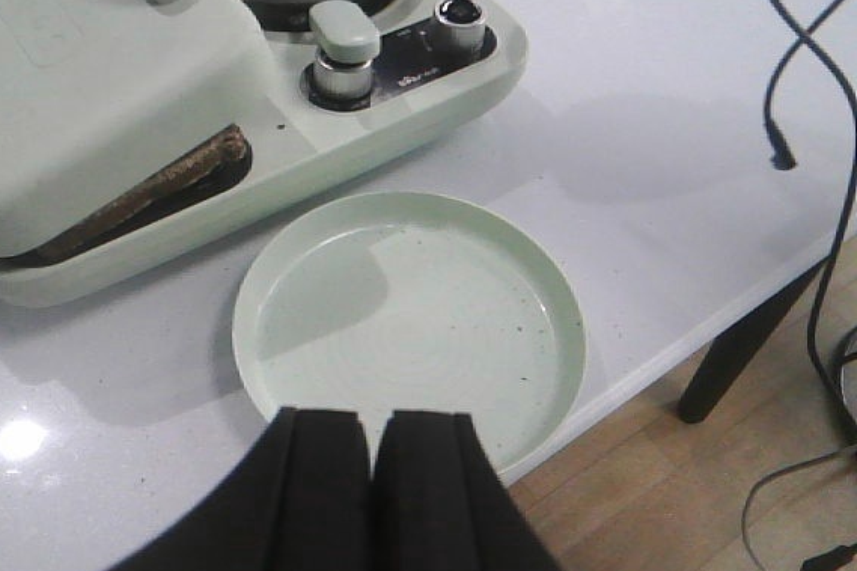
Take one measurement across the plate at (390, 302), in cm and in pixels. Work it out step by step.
Physical size ≈ 18.4 cm
Opposite edges: (240, 295), (585, 352)
Apparent size = √((585 - 240)² + (352 - 295)²) = 350 px
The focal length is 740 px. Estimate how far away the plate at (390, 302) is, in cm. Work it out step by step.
Depth = focal length · physical size / apparent size = 740 · 18.4 / 350 = 38.9 cm
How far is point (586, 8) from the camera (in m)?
0.591
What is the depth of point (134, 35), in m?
0.339
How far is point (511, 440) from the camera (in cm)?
36.5
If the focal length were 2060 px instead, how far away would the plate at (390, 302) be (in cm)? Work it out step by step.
Depth = focal length · physical size / apparent size = 2060 · 18.4 / 350 = 108.3 cm
